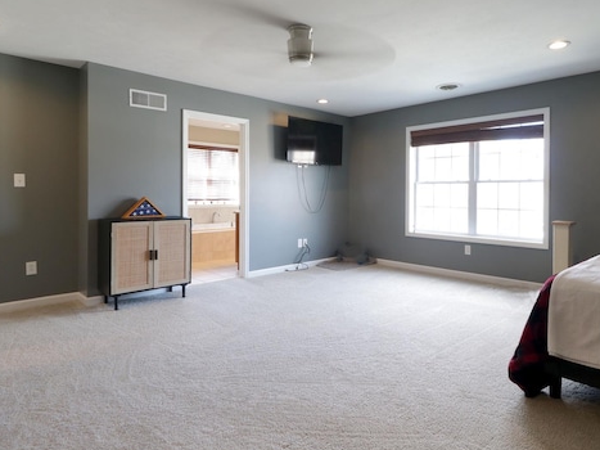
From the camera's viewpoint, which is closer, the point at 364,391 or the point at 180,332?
the point at 364,391

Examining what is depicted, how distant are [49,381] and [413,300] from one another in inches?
123

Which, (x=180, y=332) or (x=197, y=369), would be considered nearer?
(x=197, y=369)

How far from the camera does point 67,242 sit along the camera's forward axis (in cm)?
430

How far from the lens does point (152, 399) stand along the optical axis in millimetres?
2273

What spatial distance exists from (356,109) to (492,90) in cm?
203

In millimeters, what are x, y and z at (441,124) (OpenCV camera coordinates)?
(1987, -1413, 5194)

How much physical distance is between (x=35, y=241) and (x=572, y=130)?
18.9ft

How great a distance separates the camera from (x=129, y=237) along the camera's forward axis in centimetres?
403

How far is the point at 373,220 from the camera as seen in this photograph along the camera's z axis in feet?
20.3

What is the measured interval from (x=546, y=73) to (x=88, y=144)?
16.0 feet

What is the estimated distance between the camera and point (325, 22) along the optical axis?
2.87 m

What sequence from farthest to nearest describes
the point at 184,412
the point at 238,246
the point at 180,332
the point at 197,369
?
the point at 238,246, the point at 180,332, the point at 197,369, the point at 184,412

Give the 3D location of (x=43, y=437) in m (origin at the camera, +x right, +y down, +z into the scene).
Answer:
(-1.17, 0.98, 1.96)

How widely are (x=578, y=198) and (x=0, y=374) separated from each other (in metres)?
5.21

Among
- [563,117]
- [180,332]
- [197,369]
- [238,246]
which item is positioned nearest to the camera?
[197,369]

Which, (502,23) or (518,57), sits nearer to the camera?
(502,23)

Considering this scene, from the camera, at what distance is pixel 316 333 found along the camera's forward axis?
320 cm

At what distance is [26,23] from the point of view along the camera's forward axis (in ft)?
10.3

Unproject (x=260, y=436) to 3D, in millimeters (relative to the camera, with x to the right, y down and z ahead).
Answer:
(-176, 984, 1886)

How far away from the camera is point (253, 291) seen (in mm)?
4631

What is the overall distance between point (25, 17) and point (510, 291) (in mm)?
5198

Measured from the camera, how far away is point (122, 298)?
439 cm
